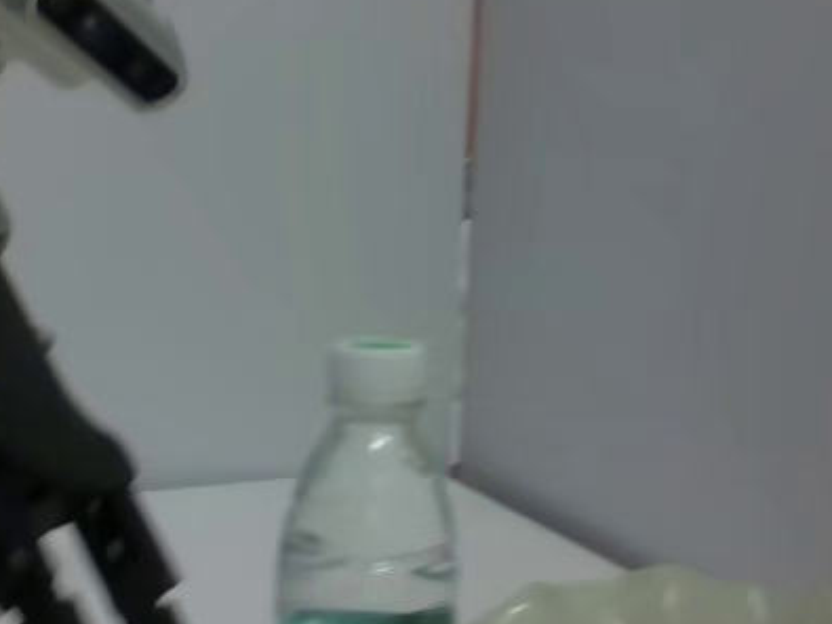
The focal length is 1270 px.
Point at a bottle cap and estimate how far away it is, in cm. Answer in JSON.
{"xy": [375, 369], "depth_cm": 40.1}
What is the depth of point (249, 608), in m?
0.666
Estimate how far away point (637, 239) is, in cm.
74.8
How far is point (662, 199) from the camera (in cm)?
72.7
